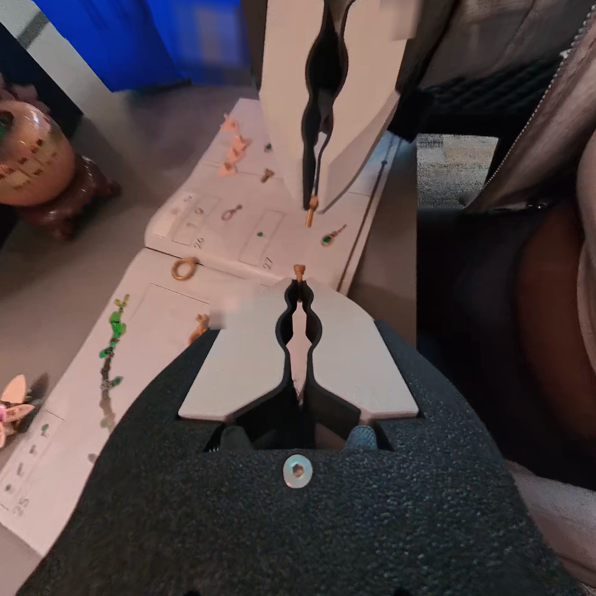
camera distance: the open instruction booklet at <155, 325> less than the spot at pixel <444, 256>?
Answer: yes
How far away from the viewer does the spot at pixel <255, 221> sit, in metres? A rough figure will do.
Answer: ~0.21 metres
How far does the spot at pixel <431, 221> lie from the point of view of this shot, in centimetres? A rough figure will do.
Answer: ~32 centimetres
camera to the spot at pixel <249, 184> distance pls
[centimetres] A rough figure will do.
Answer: ~23 centimetres
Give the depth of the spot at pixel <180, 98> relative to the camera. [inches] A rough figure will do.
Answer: ~11 inches
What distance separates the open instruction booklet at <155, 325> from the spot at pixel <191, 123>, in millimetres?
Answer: ~224 millimetres
